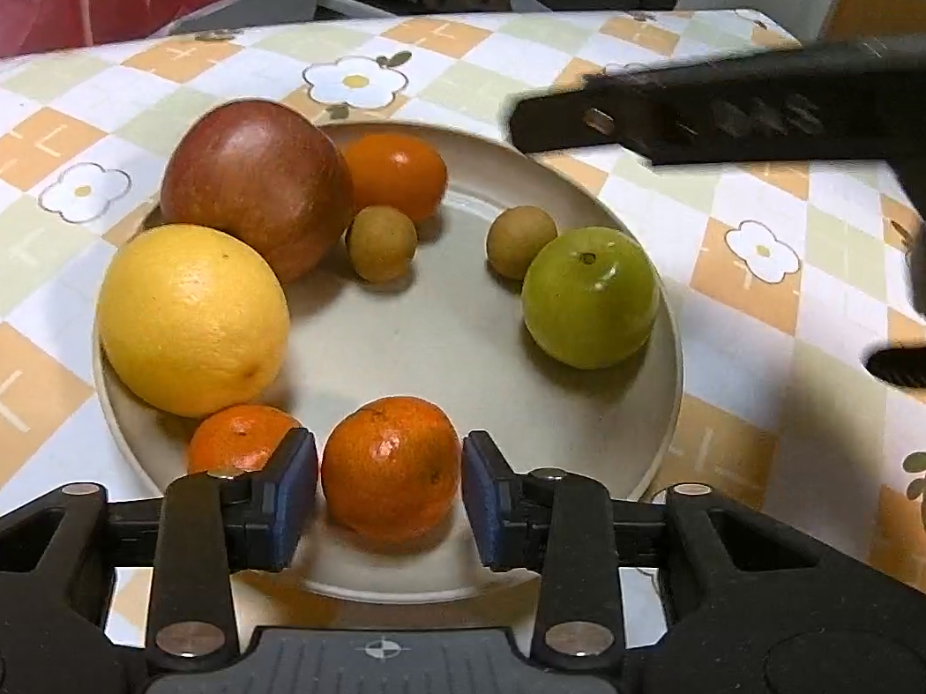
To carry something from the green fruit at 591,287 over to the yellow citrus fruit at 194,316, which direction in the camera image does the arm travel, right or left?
left

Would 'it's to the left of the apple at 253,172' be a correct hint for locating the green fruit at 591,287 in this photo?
no

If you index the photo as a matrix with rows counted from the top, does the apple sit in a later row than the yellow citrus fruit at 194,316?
no

